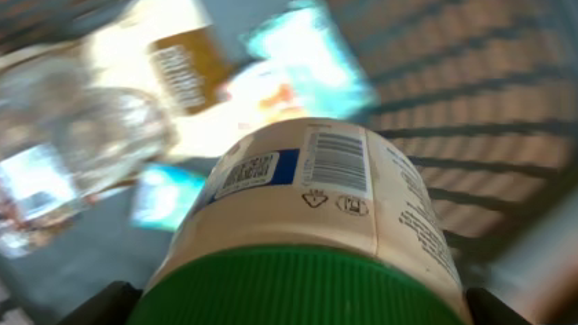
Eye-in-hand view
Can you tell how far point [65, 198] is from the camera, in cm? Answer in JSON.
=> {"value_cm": 35.2}
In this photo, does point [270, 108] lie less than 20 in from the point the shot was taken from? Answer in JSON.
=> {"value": true}
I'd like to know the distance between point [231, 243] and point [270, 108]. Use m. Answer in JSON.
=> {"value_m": 0.331}
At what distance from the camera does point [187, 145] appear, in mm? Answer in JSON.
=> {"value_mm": 391}
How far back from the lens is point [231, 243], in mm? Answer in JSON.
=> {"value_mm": 76}
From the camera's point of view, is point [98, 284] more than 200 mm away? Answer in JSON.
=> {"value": true}
